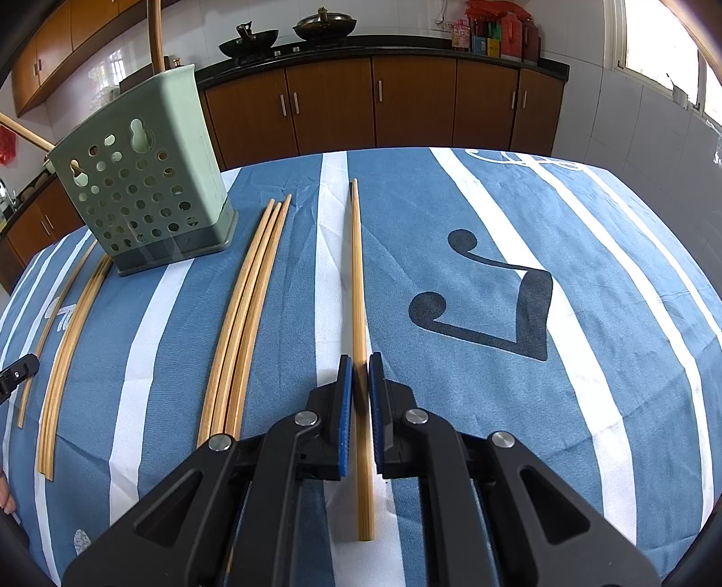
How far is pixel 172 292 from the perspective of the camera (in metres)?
0.174

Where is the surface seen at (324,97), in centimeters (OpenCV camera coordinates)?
(-16.3, -88.2, 103.0)

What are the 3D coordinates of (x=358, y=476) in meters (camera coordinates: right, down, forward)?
(-0.001, 0.076, 0.098)

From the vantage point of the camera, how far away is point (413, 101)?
109.0cm

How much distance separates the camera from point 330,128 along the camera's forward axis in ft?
3.790

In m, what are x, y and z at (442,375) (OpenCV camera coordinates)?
(0.039, 0.040, 0.127)

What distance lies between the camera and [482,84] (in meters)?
1.013

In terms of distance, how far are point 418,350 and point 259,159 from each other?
4.503ft

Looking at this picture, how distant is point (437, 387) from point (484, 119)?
155.5cm

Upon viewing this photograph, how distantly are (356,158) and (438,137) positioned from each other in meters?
1.230

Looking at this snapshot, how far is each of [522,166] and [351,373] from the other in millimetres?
337

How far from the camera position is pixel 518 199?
0.233 meters

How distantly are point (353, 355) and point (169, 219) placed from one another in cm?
16.9

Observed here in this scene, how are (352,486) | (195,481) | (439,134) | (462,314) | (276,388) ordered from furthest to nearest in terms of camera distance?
(439,134) → (462,314) → (276,388) → (352,486) → (195,481)

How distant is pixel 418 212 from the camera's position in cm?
21.7

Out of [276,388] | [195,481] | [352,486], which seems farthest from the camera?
[276,388]

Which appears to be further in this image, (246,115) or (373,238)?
(246,115)

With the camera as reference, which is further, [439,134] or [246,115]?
[439,134]

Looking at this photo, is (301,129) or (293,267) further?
(301,129)

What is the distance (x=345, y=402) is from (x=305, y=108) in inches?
52.16

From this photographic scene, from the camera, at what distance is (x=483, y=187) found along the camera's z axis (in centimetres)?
24.6

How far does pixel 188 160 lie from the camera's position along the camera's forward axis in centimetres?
14.2

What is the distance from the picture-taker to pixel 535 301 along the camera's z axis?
5.95 inches
